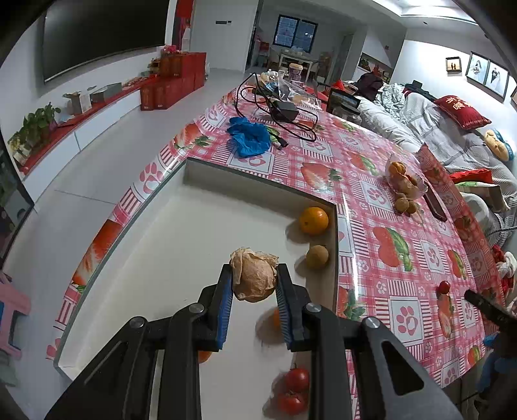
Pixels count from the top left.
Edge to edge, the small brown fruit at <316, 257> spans 24 mm.
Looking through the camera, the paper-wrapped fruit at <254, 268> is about 104 mm away.
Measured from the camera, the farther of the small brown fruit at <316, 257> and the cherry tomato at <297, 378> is the small brown fruit.
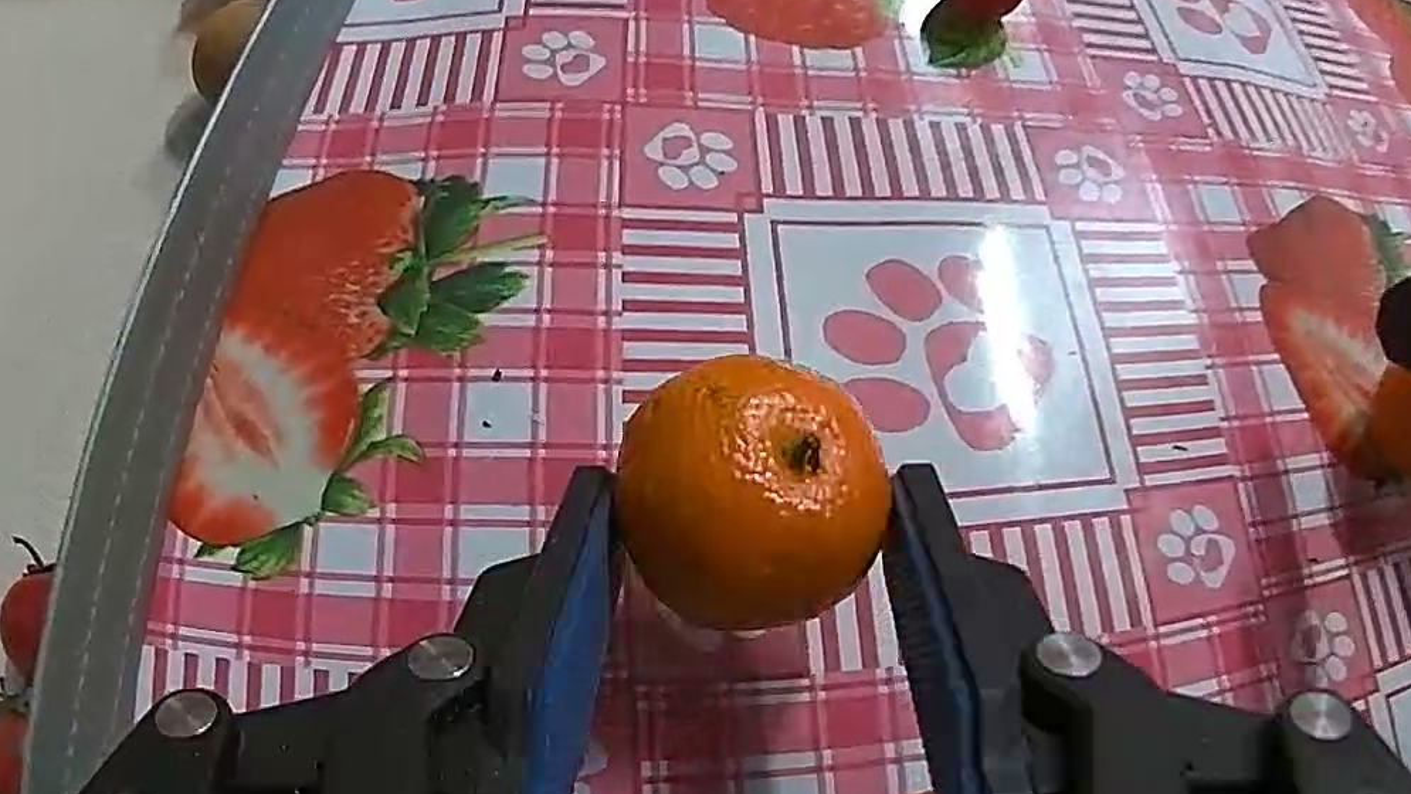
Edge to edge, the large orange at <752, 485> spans 33 mm.
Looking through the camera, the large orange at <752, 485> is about 98 mm away.
